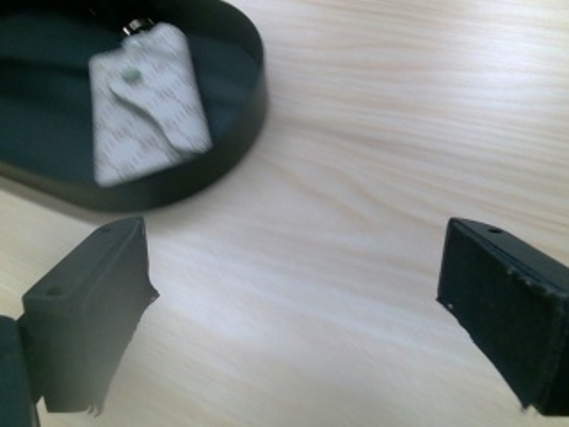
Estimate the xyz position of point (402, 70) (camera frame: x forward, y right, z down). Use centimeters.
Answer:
(24.2, 7.2, -8.8)

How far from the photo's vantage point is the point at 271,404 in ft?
0.509

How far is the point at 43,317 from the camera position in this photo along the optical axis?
61 mm

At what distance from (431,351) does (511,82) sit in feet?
0.543

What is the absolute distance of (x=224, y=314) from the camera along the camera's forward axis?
0.174 meters

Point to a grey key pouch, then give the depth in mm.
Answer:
(146, 102), 206 mm

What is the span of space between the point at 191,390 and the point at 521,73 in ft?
0.814

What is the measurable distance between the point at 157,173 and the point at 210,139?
0.170ft

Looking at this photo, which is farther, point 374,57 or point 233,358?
point 374,57

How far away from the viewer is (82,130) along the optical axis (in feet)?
0.760

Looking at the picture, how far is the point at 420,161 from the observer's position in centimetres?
20.9

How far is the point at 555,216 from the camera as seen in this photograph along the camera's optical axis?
18.9 cm

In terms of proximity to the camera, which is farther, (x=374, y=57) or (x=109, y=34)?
(x=109, y=34)

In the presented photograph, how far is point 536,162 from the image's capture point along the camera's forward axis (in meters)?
0.204

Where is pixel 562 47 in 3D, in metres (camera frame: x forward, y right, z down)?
(0.243, 0.167, -0.100)

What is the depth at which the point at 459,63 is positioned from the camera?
0.793 ft

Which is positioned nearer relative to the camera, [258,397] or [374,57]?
[258,397]

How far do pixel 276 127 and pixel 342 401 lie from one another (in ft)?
0.479
